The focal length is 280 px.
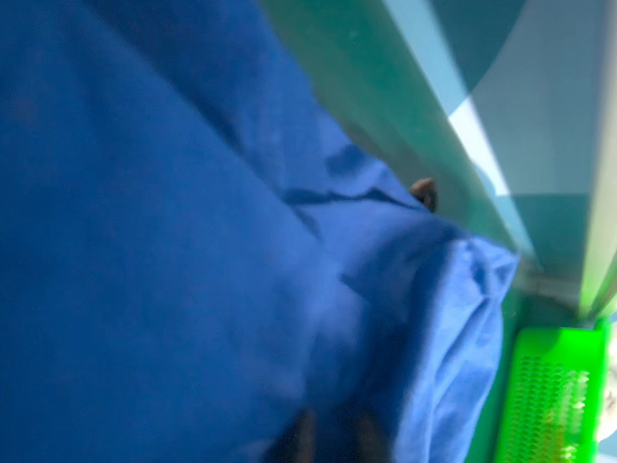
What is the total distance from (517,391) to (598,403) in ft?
0.274

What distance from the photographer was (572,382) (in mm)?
318

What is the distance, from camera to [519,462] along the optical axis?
1.091 ft

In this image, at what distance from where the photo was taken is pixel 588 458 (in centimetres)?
28.8

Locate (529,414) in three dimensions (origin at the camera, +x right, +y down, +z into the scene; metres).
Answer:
(0.294, 0.228, 0.339)

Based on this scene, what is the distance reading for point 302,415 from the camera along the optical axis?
0.274ft

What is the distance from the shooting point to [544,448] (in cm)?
31.8

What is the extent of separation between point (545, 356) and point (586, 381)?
0.046 metres

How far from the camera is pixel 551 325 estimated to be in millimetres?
386

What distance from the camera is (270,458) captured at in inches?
3.17

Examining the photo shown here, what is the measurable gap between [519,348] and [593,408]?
0.091 meters

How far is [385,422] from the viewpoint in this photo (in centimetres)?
9.6

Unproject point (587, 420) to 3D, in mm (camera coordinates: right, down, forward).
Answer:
(336, 212, 299)

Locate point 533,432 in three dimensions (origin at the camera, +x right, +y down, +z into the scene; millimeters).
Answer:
(294, 245, 331)

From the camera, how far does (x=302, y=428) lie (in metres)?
0.078
